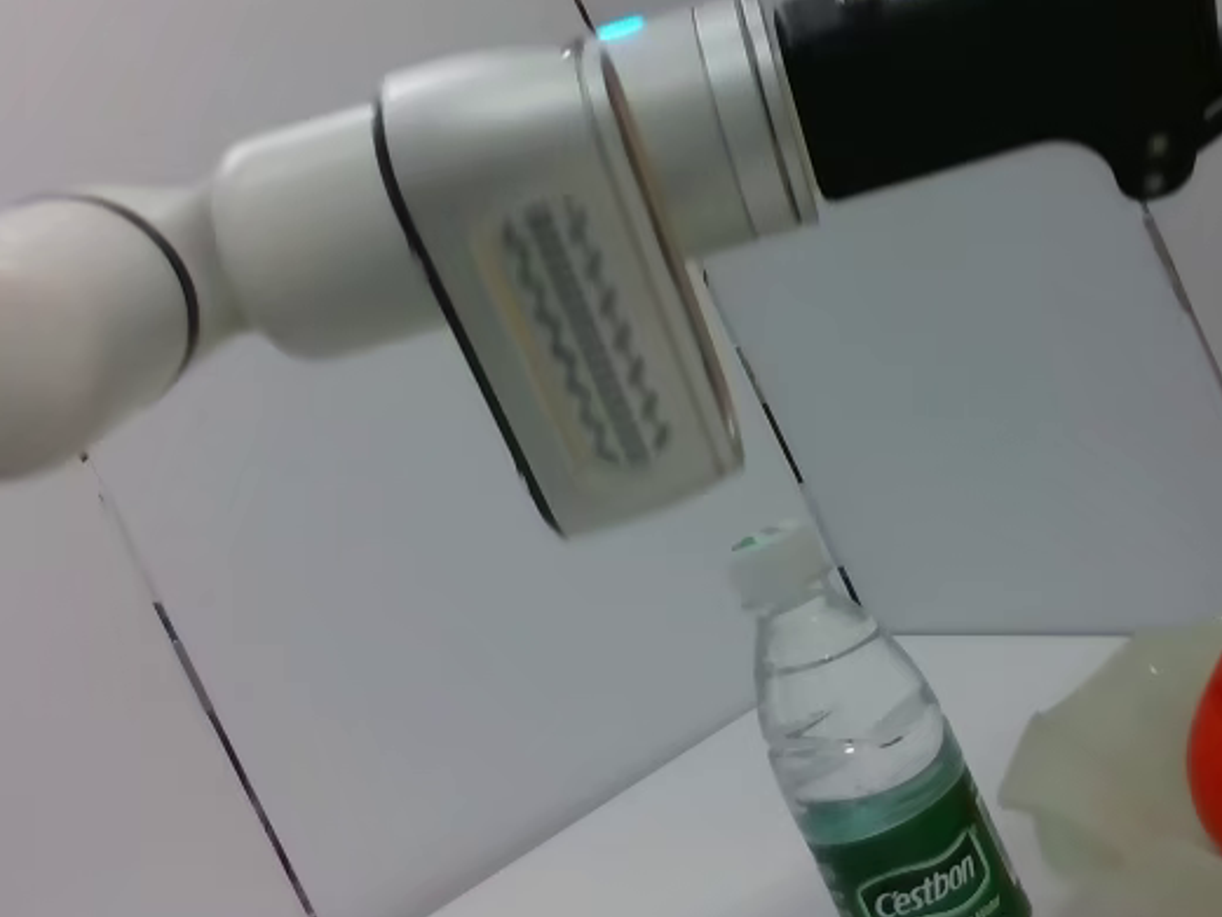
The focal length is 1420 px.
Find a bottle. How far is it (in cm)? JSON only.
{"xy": [894, 807], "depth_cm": 45.0}
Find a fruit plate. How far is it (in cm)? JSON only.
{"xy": [1094, 761], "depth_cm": 53.6}
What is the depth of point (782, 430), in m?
0.995
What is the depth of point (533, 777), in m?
0.904
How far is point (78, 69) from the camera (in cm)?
82.6
